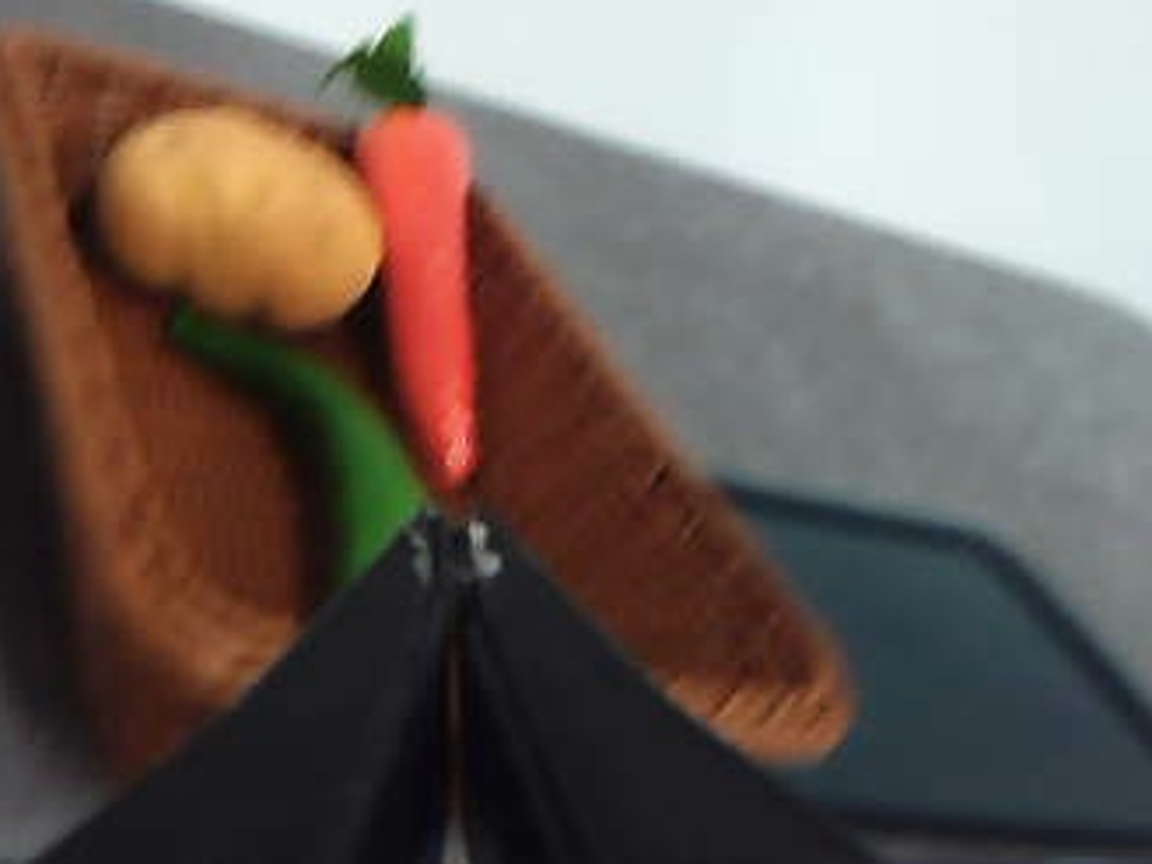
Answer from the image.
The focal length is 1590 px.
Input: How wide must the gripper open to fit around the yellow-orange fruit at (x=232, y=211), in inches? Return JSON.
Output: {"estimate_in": 2.6}
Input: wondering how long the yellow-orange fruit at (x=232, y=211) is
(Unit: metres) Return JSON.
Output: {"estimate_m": 0.093}
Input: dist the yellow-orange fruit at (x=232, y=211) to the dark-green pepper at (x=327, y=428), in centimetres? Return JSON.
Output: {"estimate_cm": 7.8}
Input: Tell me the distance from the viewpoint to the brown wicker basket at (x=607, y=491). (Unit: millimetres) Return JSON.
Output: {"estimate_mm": 458}
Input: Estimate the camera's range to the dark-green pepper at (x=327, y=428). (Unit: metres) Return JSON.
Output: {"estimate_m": 0.444}
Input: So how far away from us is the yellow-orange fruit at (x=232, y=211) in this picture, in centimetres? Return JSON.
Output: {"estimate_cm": 48.0}
